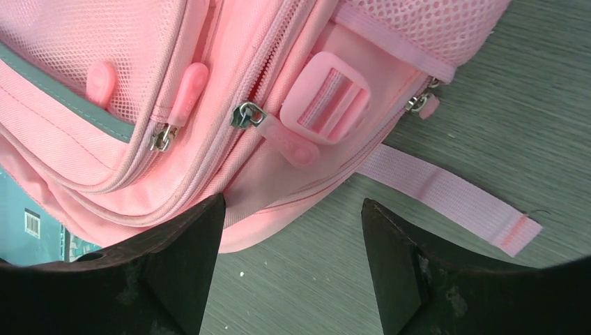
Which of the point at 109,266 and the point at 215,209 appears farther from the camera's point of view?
the point at 215,209

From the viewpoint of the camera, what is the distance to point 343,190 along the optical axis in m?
0.225

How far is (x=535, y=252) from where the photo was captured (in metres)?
0.185

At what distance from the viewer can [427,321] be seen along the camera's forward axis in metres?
0.075

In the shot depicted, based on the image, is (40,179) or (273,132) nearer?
(273,132)

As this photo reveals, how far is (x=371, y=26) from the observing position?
126 millimetres

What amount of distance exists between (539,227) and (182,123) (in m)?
0.212

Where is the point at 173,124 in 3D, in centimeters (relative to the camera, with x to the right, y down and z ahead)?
(-5.5, -2.0, 13.3)

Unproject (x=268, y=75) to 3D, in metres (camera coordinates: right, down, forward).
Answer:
(-0.012, -0.037, 0.121)

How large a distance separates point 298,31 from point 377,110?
0.183 feet

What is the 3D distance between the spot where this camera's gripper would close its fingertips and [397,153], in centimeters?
9.6

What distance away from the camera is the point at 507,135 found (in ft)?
0.598

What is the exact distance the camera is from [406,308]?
88 millimetres

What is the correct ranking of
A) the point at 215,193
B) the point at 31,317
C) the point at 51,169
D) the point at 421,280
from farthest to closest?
the point at 51,169 > the point at 215,193 > the point at 421,280 > the point at 31,317

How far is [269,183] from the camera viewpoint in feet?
0.491

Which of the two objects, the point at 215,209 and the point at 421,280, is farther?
the point at 215,209

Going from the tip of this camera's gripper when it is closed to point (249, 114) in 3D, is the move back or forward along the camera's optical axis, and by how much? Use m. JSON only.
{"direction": "back", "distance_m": 0.028}

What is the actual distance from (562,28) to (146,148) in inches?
9.01

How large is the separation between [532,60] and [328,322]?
0.231 meters

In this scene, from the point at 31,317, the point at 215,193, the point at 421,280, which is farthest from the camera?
the point at 215,193

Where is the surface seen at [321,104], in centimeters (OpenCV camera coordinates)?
(1.0, -2.6, 12.4)

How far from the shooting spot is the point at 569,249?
178mm

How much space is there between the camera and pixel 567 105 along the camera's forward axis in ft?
0.556

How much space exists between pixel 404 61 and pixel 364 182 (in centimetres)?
10.2

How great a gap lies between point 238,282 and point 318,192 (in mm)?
147

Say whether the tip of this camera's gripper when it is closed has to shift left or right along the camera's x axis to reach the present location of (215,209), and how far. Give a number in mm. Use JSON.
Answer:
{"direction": "left", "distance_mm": 33}

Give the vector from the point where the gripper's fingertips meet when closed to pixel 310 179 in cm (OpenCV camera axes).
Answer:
(1.0, -1.1, 0.9)
